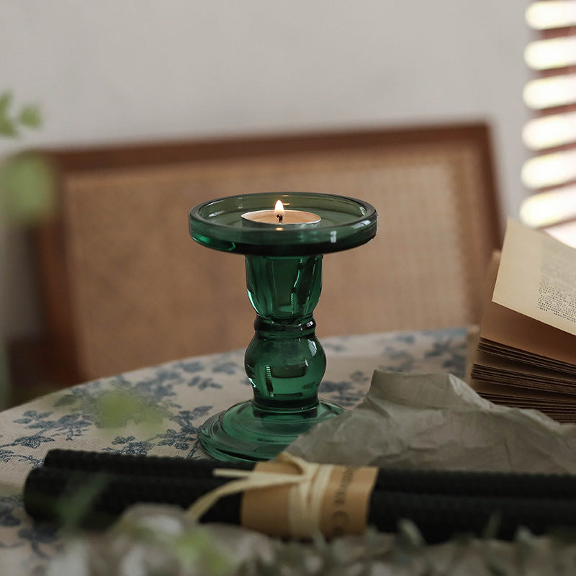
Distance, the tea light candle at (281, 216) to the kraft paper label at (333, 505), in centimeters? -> approximately 15.2 cm
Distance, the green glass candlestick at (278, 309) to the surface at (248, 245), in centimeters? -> approximately 5.1 cm
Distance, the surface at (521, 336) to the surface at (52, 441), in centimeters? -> approximately 24.2 cm
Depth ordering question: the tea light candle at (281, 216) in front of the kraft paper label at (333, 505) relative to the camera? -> no
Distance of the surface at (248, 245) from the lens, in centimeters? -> approximately 53.7 cm
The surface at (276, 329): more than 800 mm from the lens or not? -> no
